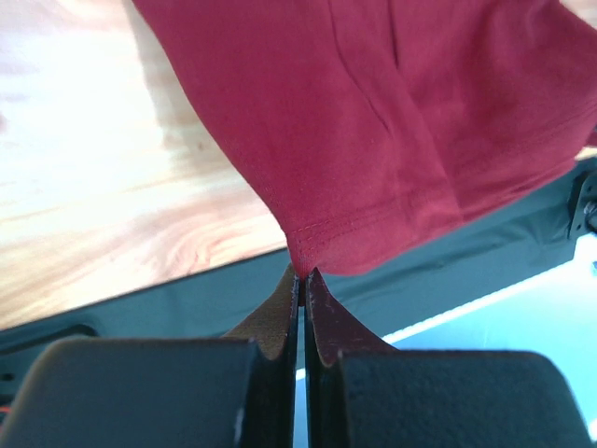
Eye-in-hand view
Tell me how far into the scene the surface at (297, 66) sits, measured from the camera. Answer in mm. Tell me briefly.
Estimated at 200 millimetres.
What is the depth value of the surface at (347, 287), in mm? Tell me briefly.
That's 289 millimetres.
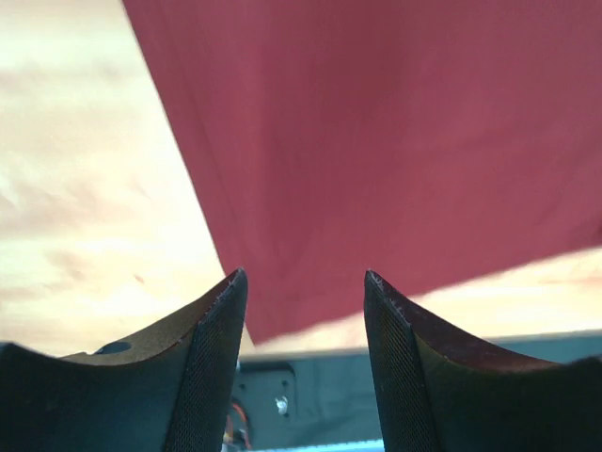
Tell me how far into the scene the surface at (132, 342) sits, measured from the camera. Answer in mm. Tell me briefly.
Estimated at 76 millimetres.
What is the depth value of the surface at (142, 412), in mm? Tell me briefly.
That's 57 millimetres.
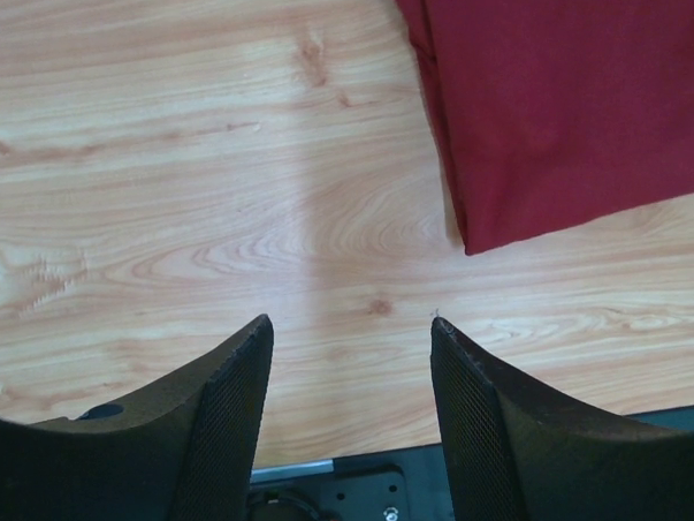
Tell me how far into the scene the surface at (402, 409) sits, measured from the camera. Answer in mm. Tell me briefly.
Estimated at 337 millimetres.
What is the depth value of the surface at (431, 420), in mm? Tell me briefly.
That's 339 millimetres.
